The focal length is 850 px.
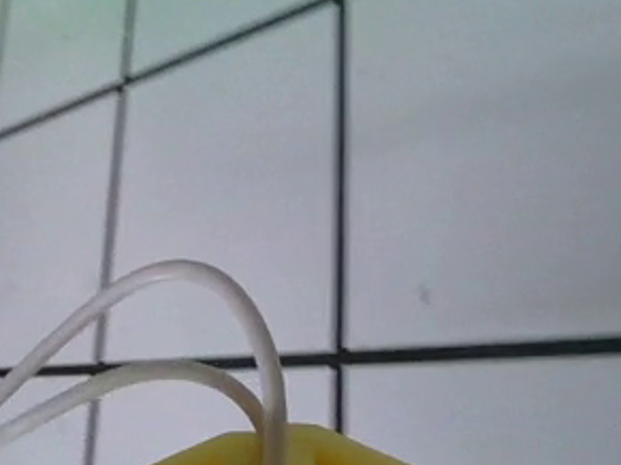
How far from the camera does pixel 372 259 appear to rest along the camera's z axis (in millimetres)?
208

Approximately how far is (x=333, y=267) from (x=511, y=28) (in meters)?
0.07

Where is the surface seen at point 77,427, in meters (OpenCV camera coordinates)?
(-0.075, 0.063, 0.272)

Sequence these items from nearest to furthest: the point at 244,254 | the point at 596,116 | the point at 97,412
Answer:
the point at 596,116 → the point at 244,254 → the point at 97,412

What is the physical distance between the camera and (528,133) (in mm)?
187

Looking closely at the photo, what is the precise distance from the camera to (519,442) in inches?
6.88

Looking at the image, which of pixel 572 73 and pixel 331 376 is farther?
pixel 331 376

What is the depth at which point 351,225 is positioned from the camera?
214 mm

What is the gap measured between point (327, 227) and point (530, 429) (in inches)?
2.85

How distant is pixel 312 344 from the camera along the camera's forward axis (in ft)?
0.70

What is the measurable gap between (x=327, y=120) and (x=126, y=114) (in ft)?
0.31

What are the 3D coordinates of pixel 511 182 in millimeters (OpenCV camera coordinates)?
(43, -11, 187)

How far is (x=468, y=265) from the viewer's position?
0.19 meters

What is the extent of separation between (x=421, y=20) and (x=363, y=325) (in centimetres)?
7.8

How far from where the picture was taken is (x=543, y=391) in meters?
0.17

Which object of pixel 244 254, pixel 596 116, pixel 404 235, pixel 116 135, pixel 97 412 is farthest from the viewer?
pixel 116 135

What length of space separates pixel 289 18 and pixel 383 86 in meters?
0.05

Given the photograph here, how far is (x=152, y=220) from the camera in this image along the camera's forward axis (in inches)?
10.58

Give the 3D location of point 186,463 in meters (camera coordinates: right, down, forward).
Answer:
(-0.012, 0.022, 0.083)

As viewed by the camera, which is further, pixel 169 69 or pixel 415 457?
pixel 169 69

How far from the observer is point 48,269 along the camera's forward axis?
304 mm

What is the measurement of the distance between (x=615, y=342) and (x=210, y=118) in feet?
0.46

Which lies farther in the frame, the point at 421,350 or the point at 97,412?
the point at 97,412
